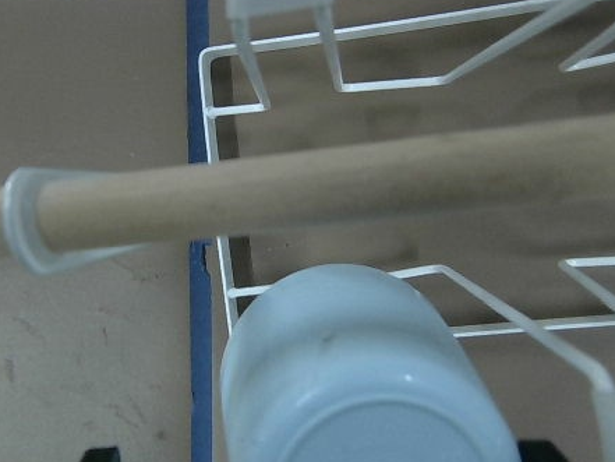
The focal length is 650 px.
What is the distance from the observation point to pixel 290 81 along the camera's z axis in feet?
0.915

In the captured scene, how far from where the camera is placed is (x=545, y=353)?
275 millimetres

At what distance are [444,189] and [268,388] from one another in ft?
0.191

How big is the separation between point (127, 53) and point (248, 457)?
0.217 m

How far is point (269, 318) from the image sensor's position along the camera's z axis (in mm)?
169

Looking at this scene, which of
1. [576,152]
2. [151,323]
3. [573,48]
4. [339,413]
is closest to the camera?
[576,152]

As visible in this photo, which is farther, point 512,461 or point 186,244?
point 186,244

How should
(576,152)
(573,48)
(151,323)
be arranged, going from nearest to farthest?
(576,152) → (573,48) → (151,323)

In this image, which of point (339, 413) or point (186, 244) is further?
point (186, 244)

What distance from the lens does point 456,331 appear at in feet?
0.905

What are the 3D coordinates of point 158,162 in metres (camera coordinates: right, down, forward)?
(-0.067, -0.031, 0.289)

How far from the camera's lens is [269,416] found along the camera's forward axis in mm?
124

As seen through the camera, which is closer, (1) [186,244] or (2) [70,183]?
(2) [70,183]

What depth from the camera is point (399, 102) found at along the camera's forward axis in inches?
10.84

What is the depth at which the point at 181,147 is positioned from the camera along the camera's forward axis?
28.7 centimetres

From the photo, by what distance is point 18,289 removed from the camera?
0.979ft

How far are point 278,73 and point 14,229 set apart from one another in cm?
19.0

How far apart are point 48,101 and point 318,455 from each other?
233mm

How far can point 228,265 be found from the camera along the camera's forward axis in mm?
282

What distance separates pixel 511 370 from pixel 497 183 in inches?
7.75

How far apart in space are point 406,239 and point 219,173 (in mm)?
183

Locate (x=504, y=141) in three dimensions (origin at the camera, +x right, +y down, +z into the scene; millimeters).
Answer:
(30, -13, 100)

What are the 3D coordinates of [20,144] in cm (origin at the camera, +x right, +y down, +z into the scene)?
(-13.4, -4.0, 29.5)
